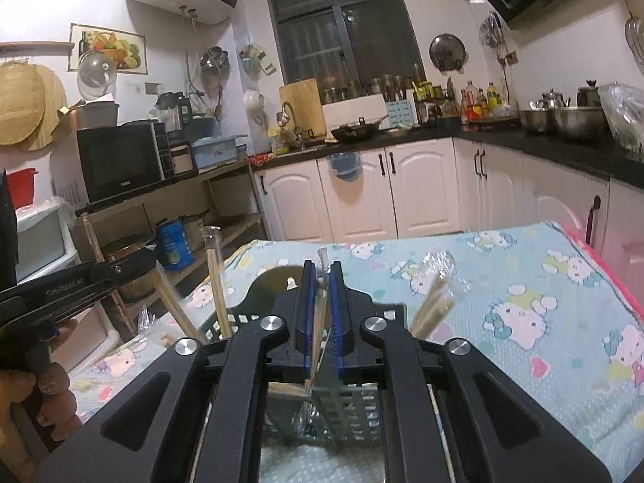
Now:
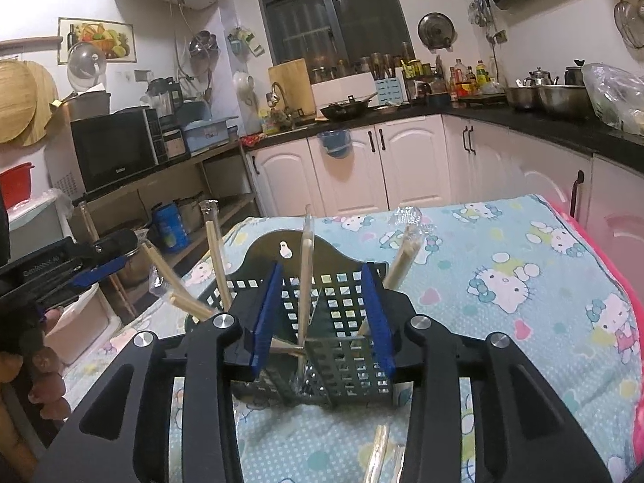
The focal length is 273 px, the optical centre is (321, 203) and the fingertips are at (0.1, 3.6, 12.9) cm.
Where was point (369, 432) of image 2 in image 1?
[376, 476]
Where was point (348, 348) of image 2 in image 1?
[359, 397]
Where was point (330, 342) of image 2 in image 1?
[340, 391]
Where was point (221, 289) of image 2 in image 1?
[222, 322]
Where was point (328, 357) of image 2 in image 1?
[337, 405]
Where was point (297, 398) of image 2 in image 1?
[300, 439]
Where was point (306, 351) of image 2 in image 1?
[312, 399]
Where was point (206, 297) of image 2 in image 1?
[205, 330]
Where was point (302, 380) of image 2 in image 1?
[306, 421]
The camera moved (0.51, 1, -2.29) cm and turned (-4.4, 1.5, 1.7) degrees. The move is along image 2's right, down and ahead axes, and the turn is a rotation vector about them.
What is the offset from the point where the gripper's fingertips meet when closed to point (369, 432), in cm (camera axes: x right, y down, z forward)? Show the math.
Match in image 1: (376, 476)
Lens distortion: too large to triangulate
Depth ≈ 17.2 cm
Right of the camera ≈ 4.2 cm
Down from the camera ≈ 19.9 cm
Offset = (right, down, depth) - fingertips = (4.2, 19.9, 17.2) - (0.1, 3.6, 12.9) = (4.1, 16.3, 4.3) cm
Would closing now pinch that exact spot? no
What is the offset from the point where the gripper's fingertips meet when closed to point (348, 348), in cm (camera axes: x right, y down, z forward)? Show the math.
Match in image 1: (359, 397)
Lens distortion: too large to triangulate
Depth ≈ 17.4 cm
Right of the camera ≈ 1.9 cm
Down from the camera ≈ 10.3 cm
Offset = (right, down, depth) - fingertips = (1.9, 10.3, 17.4) - (0.1, 3.6, 12.9) = (1.8, 6.7, 4.5) cm
Would closing now pinch that exact spot? no
